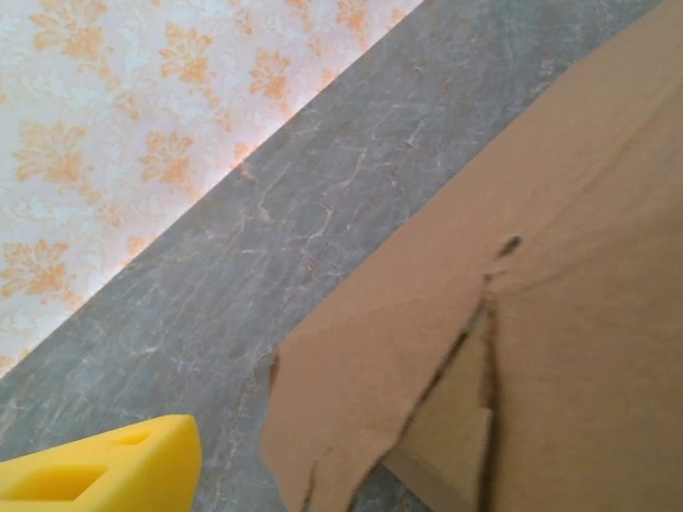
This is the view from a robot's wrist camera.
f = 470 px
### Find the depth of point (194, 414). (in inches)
10.9 inches

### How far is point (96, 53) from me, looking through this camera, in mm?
363 millimeters

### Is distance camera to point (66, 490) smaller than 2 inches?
No

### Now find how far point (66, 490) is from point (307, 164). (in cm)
36.7 centimeters

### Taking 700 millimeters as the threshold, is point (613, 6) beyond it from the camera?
No

